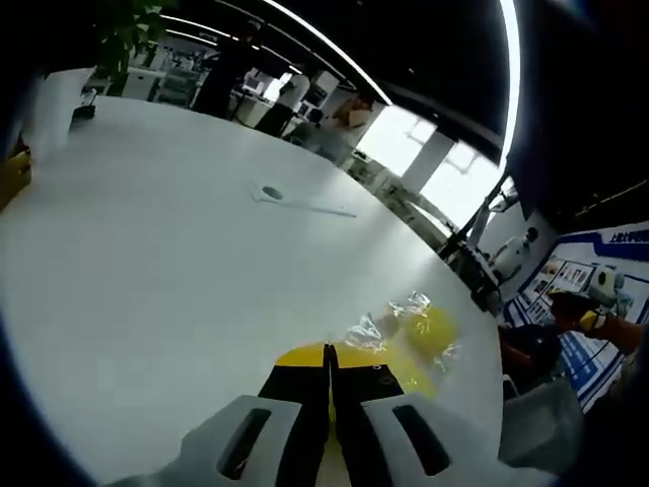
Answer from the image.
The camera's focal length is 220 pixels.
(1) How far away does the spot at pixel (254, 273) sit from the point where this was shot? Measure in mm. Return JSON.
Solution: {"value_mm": 203}
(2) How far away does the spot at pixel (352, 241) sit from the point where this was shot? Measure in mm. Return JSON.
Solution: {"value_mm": 408}
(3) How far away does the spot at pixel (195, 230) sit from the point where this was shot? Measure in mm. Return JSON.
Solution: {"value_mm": 195}
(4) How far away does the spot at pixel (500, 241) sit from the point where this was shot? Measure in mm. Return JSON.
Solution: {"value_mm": 3461}
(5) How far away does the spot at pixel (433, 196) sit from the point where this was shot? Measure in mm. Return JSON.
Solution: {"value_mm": 4490}
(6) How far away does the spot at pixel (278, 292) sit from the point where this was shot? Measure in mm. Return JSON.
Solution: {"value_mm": 202}
